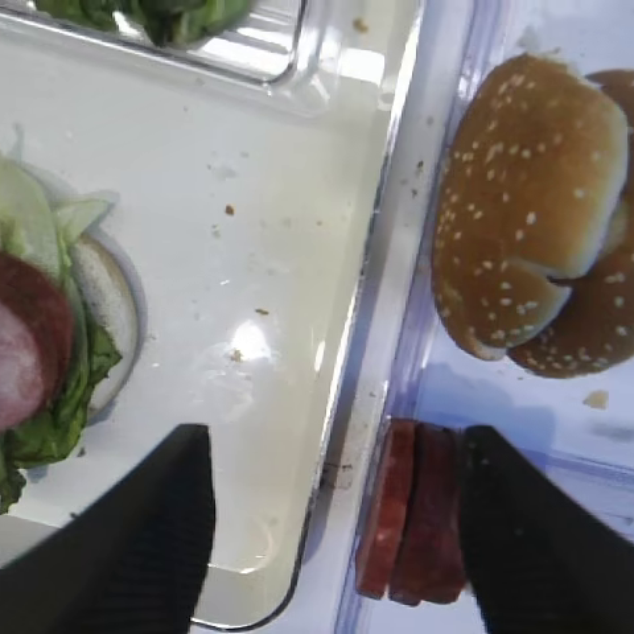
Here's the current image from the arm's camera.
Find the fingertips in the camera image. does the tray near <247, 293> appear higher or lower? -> higher
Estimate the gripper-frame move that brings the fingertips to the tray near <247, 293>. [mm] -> 35 mm to the left, 26 mm down, 138 mm forward
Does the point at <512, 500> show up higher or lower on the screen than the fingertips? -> lower
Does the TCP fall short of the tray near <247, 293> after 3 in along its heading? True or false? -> true
